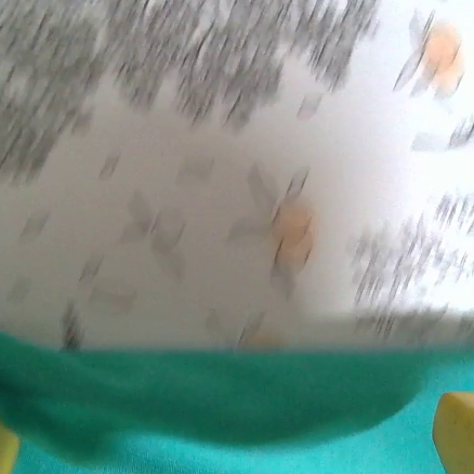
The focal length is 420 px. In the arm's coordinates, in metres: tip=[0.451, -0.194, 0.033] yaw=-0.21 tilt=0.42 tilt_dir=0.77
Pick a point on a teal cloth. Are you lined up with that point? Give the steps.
Teal cloth: at (166, 435)
Going straight down, the gripper lands at: (215, 397)
Error right in the picture ≈ -0.011 m
Error up in the picture ≈ -0.009 m
Picture right, in the arm's axes = (cos(yaw), sin(yaw)) = (cos(-0.21), sin(-0.21)) = (0.978, -0.208)
Picture up, in the arm's axes = (-sin(yaw), cos(yaw)) = (0.208, 0.978)
Move = error right * picture right + error up * picture up = -0.011 * (0.978, -0.208) + (-0.009) * (0.208, 0.978) = (-0.013, -0.007) m
New position = tip + move = (0.451, -0.194) + (-0.013, -0.007) = (0.438, -0.201) m
Distance to move = sqrt((-0.013)^2 + (-0.007)^2) = 0.015 m
Lined up (within 0.02 m)? 0.015 < 0.02, so yes
